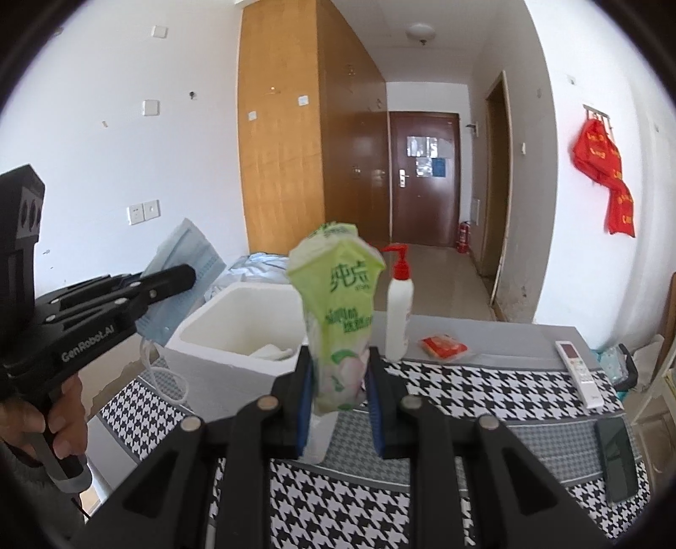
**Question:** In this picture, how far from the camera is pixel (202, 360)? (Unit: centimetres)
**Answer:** 21.1 cm

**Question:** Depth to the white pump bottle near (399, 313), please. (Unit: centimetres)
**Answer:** 39.5 cm

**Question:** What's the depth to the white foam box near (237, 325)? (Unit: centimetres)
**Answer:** 35.5 cm

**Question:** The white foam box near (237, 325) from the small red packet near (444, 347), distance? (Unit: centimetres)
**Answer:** 34.4 cm

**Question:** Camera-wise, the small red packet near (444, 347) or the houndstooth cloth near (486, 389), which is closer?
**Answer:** the houndstooth cloth

